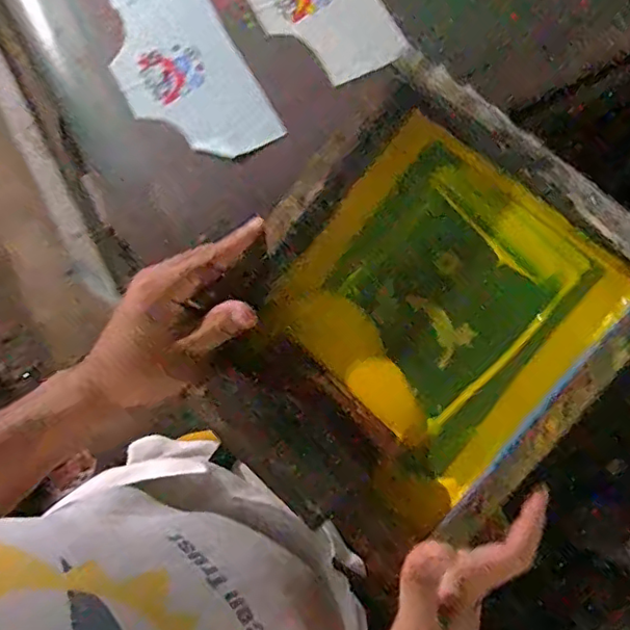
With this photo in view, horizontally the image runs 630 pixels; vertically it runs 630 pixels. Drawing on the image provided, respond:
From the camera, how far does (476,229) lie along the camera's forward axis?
1.378ft

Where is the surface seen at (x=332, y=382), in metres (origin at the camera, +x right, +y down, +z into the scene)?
(0.013, 0.050, 0.434)

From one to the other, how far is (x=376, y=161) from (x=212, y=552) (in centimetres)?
28.3

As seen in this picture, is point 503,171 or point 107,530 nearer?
point 107,530

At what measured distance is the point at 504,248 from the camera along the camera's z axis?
41.5cm

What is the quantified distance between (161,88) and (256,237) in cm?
44.1

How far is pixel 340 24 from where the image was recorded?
2.660 ft

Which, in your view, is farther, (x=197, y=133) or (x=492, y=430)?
(x=197, y=133)

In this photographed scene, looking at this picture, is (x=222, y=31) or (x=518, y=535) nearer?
(x=518, y=535)

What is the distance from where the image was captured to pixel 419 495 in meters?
0.42

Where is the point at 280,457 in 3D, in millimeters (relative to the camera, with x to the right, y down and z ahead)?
(-25, 104, 429)

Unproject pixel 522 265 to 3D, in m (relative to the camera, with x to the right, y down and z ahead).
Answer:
(0.148, -0.035, 0.411)

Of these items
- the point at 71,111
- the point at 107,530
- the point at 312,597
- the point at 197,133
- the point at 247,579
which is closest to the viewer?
the point at 107,530

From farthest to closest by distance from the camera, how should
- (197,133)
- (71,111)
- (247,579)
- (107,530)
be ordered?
(71,111)
(197,133)
(247,579)
(107,530)

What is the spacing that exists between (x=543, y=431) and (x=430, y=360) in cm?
9.6

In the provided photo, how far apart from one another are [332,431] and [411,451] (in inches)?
2.33

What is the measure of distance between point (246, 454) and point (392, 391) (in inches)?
4.56

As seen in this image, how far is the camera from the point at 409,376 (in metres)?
0.43

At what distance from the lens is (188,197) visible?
754 millimetres

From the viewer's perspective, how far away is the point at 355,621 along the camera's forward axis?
457 mm

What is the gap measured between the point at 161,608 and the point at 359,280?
0.25 meters

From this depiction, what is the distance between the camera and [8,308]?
1.08 m

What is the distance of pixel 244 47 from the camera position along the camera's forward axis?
79.2 centimetres
